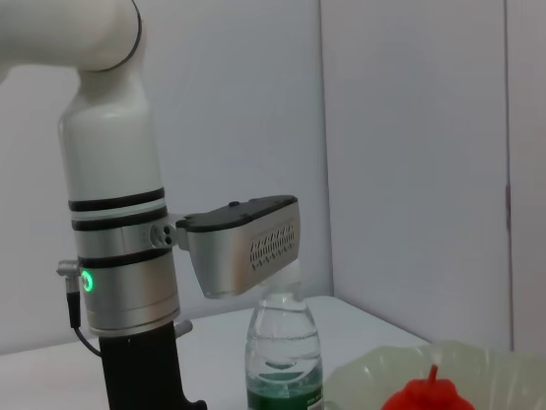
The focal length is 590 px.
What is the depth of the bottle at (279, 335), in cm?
44.7
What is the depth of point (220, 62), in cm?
90.5
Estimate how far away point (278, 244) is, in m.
0.40
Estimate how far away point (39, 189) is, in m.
0.80
